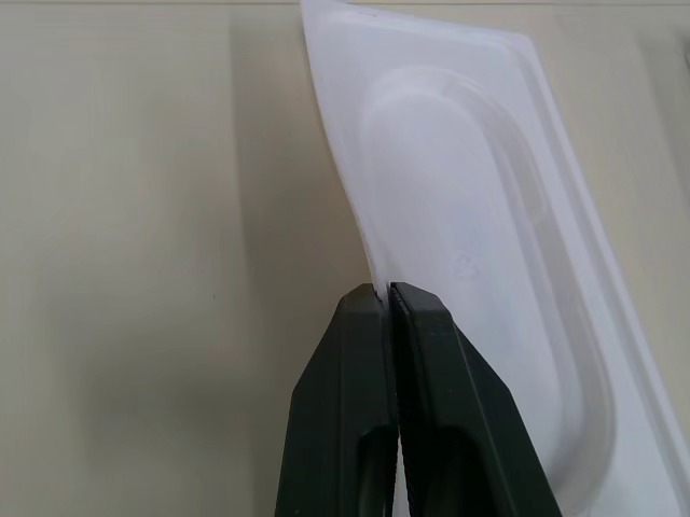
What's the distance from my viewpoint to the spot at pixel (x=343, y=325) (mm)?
Its depth is about 74 mm.
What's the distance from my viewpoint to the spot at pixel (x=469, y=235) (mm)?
Its depth is about 128 mm.
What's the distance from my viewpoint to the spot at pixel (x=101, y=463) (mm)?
Its depth is about 82 mm.
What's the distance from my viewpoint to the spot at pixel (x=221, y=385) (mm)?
Its depth is about 91 mm.
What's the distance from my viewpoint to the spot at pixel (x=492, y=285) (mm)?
Its depth is about 126 mm.
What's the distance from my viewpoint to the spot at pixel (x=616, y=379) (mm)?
Its depth is about 125 mm.
